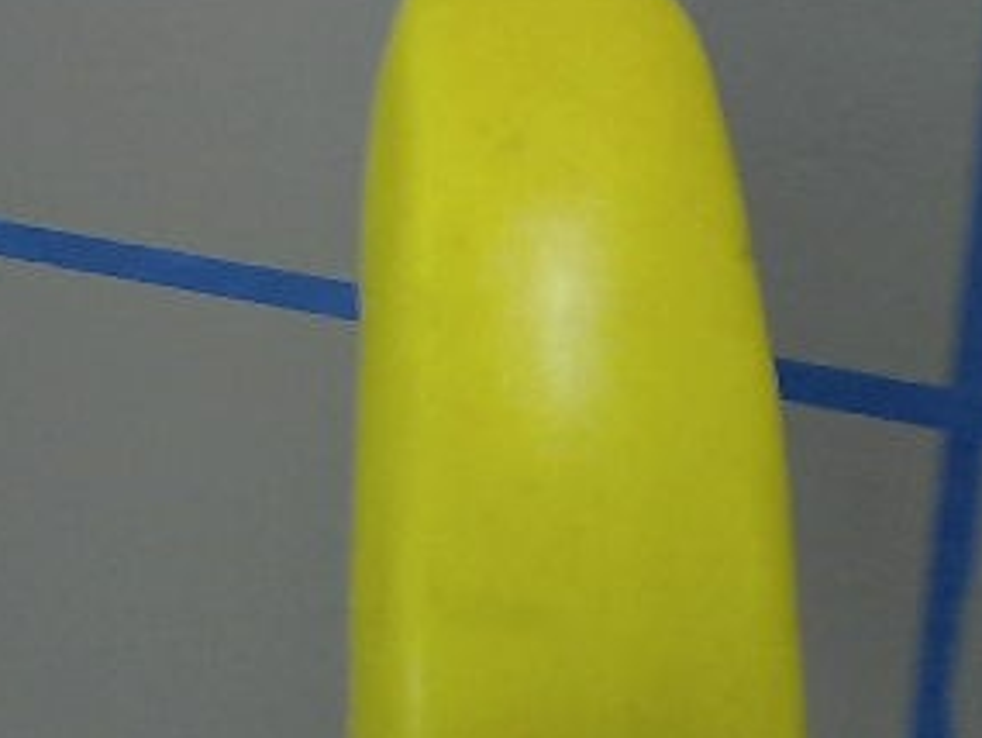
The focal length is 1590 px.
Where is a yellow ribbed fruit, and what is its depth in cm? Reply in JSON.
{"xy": [577, 670], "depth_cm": 11.7}
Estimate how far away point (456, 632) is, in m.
0.119
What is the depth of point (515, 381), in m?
0.125
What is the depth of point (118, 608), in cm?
43.4
